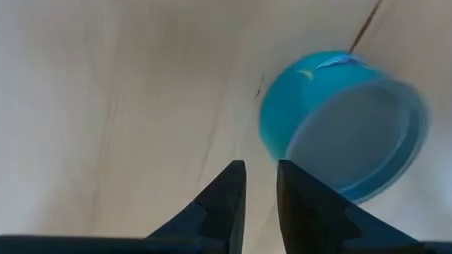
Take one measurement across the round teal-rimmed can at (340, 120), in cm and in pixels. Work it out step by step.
Actual size ~ 6.9 cm
Opposite edges: (272, 84), (412, 159)
Size in the image = sqrt((412 - 272)**2 + (159 - 84)**2) = 159 px
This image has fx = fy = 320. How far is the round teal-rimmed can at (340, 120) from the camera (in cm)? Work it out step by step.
Distance = focal length * actual size / size in the image = 320 * 6.9 / 159 = 13.9 cm
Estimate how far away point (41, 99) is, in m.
0.12
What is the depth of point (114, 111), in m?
0.13
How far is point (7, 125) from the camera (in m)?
0.12
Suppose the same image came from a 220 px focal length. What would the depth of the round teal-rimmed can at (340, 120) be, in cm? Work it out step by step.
Distance = focal length * actual size / size in the image = 220 * 6.9 / 159 = 9.5 cm
